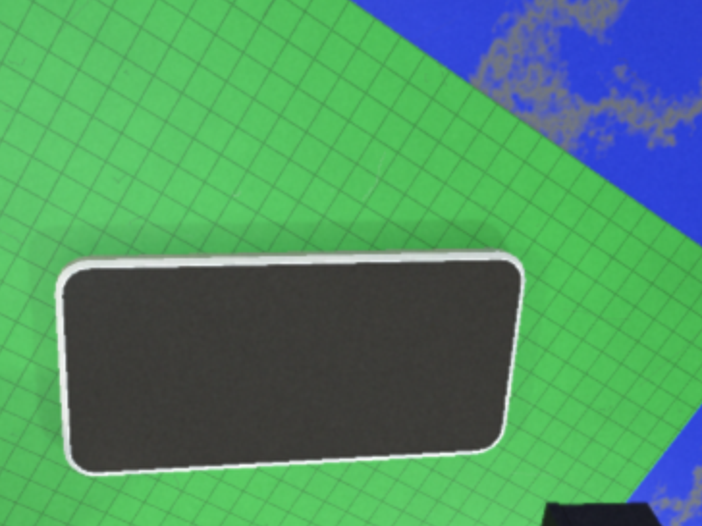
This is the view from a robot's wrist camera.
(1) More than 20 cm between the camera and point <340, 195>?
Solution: yes
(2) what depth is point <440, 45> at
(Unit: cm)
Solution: 26.1
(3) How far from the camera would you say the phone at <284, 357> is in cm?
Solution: 26.4
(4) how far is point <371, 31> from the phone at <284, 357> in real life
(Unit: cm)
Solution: 9.8
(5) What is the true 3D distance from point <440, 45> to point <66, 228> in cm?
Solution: 12.1
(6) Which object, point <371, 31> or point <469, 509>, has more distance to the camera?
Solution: point <469, 509>
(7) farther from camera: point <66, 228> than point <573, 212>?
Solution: no
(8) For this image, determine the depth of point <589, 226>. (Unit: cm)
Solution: 28.9
